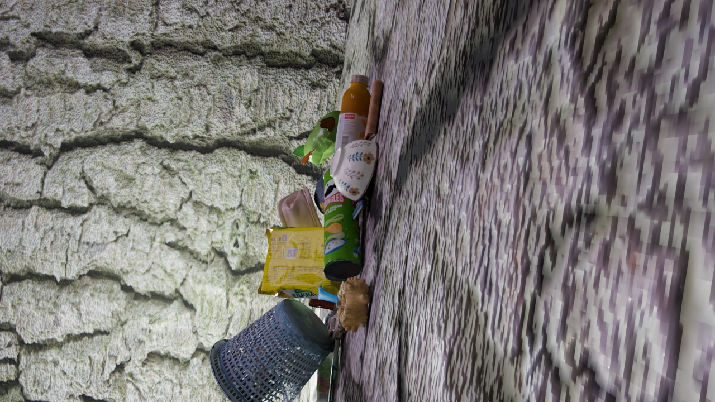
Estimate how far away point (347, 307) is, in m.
0.838
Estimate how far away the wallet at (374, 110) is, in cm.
100.0
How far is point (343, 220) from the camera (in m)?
0.934
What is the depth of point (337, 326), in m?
1.018
